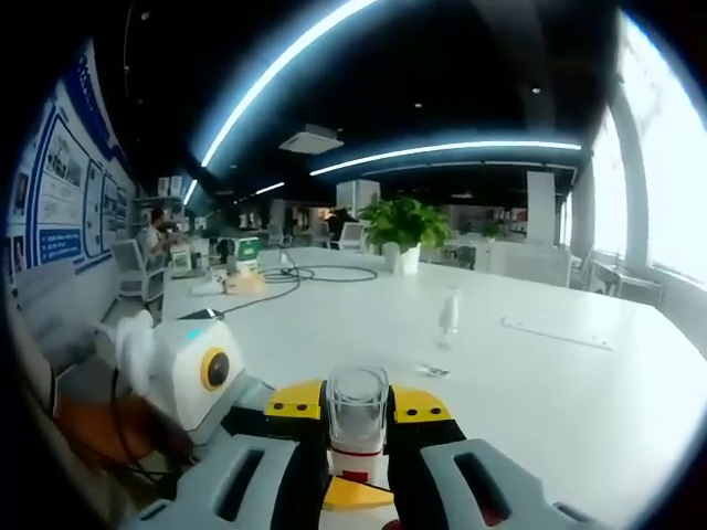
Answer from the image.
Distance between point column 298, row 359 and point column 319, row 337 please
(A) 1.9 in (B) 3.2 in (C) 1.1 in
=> B
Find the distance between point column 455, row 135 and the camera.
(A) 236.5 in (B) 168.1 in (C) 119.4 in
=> C
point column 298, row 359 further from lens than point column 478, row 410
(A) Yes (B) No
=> A
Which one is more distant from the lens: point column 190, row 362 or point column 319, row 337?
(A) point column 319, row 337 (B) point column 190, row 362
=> A
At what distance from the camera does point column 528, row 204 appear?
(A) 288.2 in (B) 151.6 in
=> B
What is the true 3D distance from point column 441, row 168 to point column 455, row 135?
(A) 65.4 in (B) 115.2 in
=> A
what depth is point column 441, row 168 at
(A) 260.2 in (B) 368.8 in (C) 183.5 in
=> C
